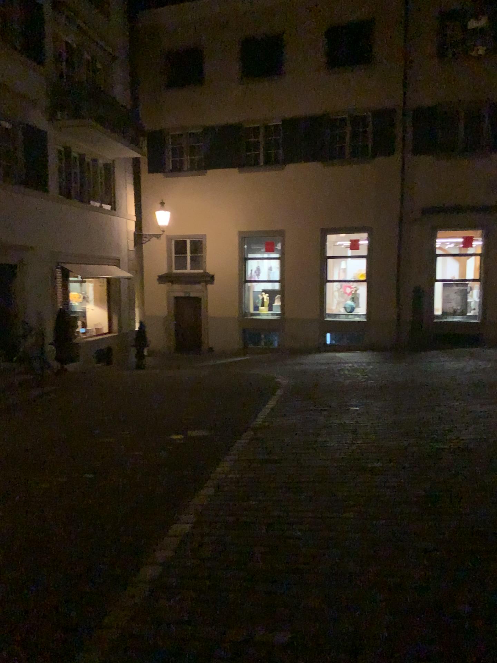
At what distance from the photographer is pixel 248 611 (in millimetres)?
2777

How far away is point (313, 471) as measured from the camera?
4.98 meters

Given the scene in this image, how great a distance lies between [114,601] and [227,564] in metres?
0.72

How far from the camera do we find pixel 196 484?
15.6ft

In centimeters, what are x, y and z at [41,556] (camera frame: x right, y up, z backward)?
(-128, -144, -341)

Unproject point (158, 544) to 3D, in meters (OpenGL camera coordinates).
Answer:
(-0.59, -1.44, -3.61)

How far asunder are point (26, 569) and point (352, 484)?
2575 millimetres

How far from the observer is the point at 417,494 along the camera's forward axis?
168 inches

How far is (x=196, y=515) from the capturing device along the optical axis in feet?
13.4

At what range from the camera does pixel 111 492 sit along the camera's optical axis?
4.54 m

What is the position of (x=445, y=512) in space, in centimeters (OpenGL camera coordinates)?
(141, -134, -391)

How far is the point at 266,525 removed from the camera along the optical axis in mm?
3844

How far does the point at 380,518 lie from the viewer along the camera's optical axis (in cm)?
388

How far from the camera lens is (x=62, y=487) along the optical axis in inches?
181
